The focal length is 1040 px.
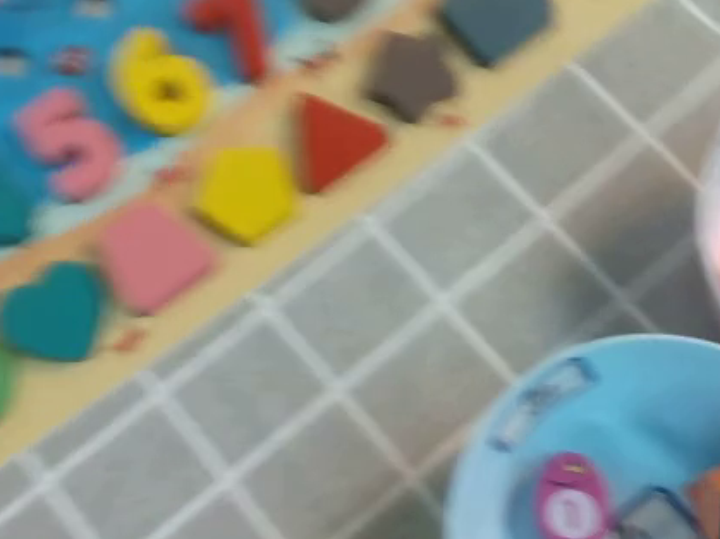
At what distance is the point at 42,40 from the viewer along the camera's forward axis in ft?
1.402

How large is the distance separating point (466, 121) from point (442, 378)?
10.0 cm

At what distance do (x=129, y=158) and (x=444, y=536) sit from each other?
18.4 cm

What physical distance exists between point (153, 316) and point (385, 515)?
4.36 inches

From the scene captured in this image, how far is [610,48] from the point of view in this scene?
1.276 feet

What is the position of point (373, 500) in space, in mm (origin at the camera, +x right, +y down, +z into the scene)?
(4, 76, 341)

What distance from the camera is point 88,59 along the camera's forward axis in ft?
1.383

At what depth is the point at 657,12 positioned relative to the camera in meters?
0.394

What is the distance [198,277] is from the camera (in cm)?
37.9

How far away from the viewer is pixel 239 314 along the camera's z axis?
376mm

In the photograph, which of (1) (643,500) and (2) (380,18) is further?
(2) (380,18)

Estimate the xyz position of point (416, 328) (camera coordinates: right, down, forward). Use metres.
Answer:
(0.020, 0.021, 0.360)

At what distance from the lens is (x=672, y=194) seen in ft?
1.185

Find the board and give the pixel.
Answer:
(237, 121)

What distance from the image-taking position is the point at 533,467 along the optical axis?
329 mm

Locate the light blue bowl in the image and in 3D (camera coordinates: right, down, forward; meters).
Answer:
[622,417], at (0.084, 0.048, 0.330)

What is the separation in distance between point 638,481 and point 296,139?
6.92 inches

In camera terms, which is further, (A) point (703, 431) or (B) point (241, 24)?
(B) point (241, 24)
